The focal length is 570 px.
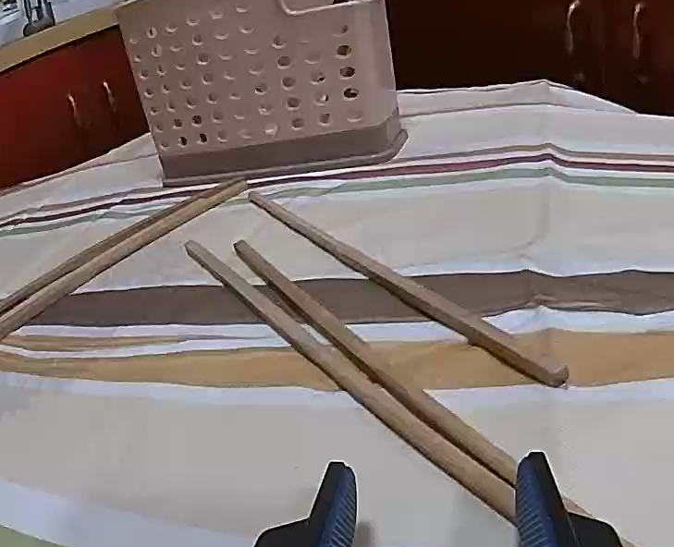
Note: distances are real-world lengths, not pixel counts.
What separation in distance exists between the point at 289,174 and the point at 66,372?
19.8cm

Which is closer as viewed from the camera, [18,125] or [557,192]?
[557,192]

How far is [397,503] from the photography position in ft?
0.449

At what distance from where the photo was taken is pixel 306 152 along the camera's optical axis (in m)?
0.368

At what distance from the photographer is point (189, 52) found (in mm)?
351

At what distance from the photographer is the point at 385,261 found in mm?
243

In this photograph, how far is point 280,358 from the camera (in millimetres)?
202

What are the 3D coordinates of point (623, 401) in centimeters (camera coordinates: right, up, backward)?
(8.1, -3.6, -14.3)

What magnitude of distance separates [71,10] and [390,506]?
156.2 cm

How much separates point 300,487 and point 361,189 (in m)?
0.203

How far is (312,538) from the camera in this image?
0.087 meters

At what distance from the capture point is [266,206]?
326mm

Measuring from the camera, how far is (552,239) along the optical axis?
9.01 inches

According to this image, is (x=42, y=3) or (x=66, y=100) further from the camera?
(x=42, y=3)

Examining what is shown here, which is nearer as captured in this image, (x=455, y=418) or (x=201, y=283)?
(x=455, y=418)

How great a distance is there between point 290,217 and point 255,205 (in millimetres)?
44

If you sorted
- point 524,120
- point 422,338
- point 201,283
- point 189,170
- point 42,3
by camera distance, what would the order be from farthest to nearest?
point 42,3 > point 189,170 > point 524,120 > point 201,283 > point 422,338

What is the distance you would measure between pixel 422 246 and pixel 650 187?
0.127m

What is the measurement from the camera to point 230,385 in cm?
19.5

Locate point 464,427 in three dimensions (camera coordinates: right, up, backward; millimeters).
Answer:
(34, -42, -147)

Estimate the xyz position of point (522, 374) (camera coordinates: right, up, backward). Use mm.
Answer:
(57, -31, -165)

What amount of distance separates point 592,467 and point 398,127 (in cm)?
29.2

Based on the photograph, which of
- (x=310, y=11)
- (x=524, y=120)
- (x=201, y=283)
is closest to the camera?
(x=201, y=283)
